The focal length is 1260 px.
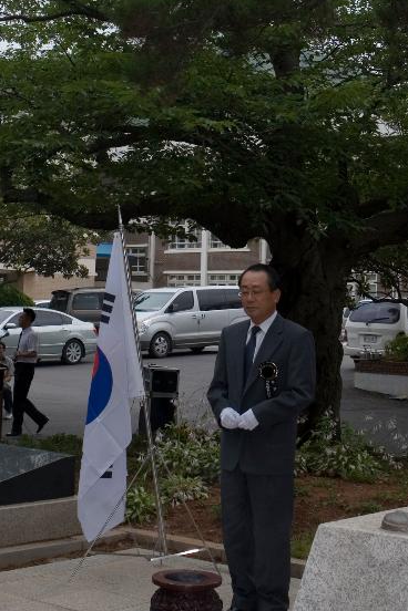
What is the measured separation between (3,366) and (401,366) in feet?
43.3

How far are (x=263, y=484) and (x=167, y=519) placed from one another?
3.65m

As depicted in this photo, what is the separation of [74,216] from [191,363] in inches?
637

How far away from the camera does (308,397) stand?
690 centimetres

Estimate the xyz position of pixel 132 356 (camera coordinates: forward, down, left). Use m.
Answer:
(7.62, 0.31, 0.43)

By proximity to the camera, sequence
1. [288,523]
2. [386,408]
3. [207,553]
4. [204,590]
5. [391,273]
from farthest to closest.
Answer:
[391,273], [386,408], [207,553], [288,523], [204,590]

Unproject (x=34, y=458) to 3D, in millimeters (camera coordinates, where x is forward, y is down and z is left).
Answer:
(9431, 1125, 1245)

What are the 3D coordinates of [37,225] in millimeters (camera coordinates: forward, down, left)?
(36447, -2330, 4823)

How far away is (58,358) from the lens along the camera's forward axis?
103 feet

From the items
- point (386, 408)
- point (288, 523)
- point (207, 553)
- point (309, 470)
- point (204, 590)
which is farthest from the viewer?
point (386, 408)

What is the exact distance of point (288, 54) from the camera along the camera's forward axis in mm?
14239

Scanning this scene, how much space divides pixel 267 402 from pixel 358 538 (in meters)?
2.58

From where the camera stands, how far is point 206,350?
34935mm

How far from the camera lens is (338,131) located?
44.6 ft

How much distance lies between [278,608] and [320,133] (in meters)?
7.26

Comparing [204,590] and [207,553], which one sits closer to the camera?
[204,590]

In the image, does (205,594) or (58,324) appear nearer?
(205,594)

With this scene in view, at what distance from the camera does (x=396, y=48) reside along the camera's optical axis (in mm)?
12860

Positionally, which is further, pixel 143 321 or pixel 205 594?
pixel 143 321

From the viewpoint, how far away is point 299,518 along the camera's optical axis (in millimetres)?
10516

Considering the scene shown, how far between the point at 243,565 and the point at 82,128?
7126mm

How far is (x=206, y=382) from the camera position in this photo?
24.7 metres

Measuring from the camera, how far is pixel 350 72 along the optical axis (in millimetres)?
14367
